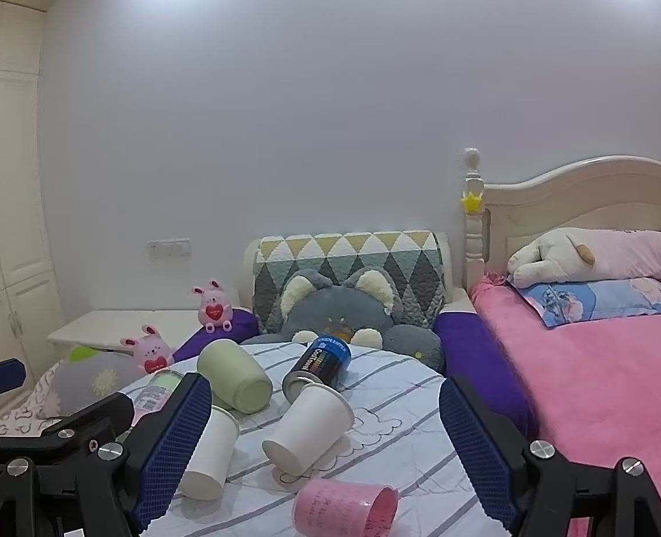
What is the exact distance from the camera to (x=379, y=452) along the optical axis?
34.8 centimetres

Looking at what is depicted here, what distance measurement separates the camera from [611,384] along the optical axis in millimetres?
570

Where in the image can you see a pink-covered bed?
(631, 382)

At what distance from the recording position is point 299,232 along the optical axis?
1388 millimetres

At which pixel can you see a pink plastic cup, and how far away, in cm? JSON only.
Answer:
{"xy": [346, 516], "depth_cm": 21.6}

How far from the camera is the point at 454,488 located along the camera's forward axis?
0.279 m

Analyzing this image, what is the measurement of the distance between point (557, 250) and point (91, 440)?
4.183 ft

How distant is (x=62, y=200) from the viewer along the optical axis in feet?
5.012

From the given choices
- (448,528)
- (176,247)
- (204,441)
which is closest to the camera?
(448,528)

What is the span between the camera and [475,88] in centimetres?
113.1

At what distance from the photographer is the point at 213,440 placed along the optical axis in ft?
1.024

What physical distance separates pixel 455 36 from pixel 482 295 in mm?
985

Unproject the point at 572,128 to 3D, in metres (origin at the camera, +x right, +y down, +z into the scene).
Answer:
(0.961, -0.568, 1.098)

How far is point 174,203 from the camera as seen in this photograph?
143.4 centimetres

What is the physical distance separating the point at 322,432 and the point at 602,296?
1.065 m

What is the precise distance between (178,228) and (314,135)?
0.709 metres

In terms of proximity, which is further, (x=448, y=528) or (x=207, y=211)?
(x=207, y=211)

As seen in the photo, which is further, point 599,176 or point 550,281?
point 599,176

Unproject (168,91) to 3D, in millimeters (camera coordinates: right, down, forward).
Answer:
(-695, -777, 1298)
